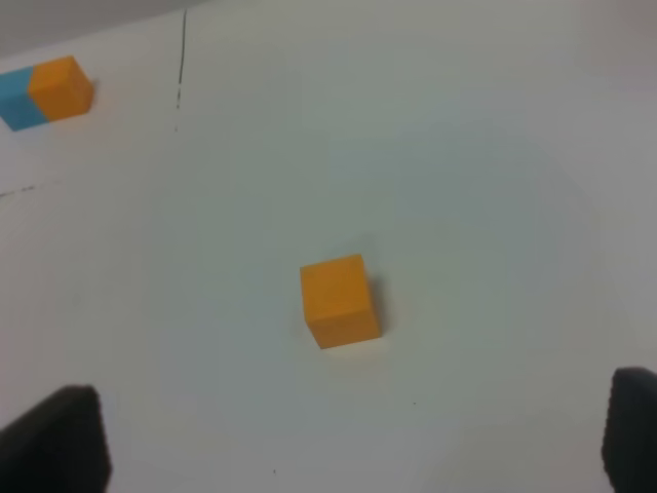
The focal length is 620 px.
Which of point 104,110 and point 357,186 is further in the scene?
point 104,110

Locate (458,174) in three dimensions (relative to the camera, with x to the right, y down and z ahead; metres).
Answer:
(0.086, -0.050, 0.406)

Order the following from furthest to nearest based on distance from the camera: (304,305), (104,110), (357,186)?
1. (104,110)
2. (357,186)
3. (304,305)

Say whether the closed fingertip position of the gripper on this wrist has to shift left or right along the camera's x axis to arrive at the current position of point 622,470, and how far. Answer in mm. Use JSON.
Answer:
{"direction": "right", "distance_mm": 49}

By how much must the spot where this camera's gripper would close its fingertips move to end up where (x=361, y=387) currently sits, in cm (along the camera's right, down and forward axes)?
(1.4, 4.2, 20.7)

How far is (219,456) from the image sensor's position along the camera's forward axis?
0.318 metres

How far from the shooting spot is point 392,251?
0.377m

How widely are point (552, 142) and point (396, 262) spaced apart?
5.36 inches

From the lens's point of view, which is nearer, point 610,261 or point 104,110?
point 610,261

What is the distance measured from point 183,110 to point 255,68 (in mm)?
70

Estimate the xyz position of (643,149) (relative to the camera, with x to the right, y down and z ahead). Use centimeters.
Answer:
(19.8, -6.3, 39.0)

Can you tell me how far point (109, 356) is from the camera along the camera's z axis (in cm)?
36.6

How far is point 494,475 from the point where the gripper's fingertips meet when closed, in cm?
19.9

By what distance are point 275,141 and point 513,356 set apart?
0.233 meters

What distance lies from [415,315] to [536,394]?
7.5 cm

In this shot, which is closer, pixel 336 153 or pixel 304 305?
pixel 304 305

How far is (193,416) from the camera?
0.334m

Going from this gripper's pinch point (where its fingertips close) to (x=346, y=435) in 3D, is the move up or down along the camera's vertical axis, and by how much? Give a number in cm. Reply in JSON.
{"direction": "down", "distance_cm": 6.3}

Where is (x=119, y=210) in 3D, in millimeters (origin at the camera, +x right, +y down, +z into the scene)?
(-146, -29, 440)

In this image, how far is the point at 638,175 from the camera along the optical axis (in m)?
0.379

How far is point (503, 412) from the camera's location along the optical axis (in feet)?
1.004

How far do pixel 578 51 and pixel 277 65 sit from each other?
23.1 centimetres

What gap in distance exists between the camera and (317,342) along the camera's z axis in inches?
13.34

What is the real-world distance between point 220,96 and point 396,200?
189 mm

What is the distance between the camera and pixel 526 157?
40.3 cm

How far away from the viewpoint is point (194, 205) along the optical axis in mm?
430

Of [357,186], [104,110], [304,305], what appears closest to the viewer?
[304,305]
